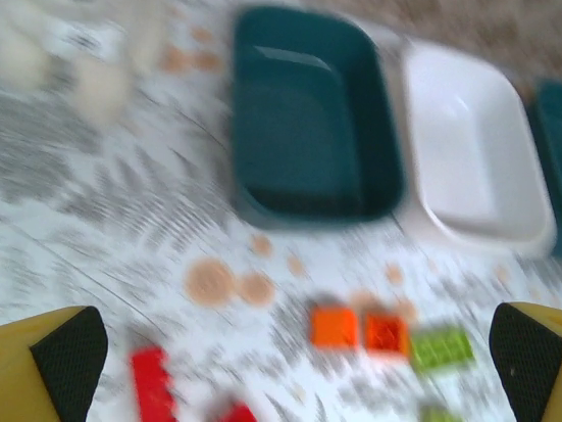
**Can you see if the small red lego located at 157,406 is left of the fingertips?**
Yes.

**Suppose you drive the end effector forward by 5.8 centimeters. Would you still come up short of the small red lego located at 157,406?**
Yes.

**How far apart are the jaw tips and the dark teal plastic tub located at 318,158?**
Measured from the fingertips, the dark teal plastic tub located at 318,158 is 33.6 centimeters away.

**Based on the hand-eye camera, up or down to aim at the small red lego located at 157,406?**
To face the small red lego located at 157,406 head-on, the arm should shift in its camera frame down.

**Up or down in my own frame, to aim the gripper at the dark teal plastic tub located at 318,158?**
In the gripper's frame, the vertical direction toward the dark teal plastic tub located at 318,158 is down.

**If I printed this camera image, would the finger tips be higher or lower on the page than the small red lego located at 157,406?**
In the camera image, the finger tips appear higher than the small red lego located at 157,406.

